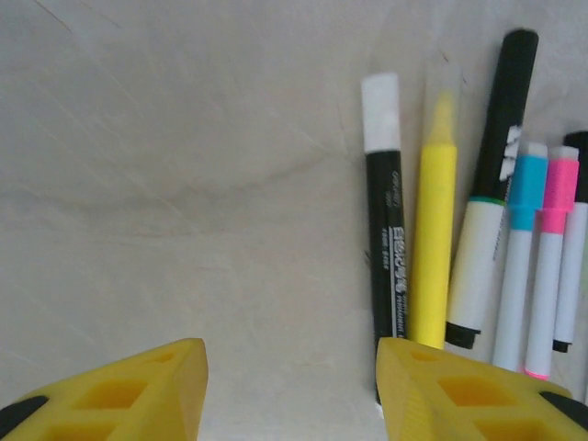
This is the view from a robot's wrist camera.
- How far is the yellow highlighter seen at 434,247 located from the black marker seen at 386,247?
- Approximately 0.9 inches.
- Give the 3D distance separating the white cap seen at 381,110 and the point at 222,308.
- Approximately 4.3 inches.
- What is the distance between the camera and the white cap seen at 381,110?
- Approximately 6.2 inches.
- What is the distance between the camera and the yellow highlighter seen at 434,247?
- Approximately 6.0 inches.
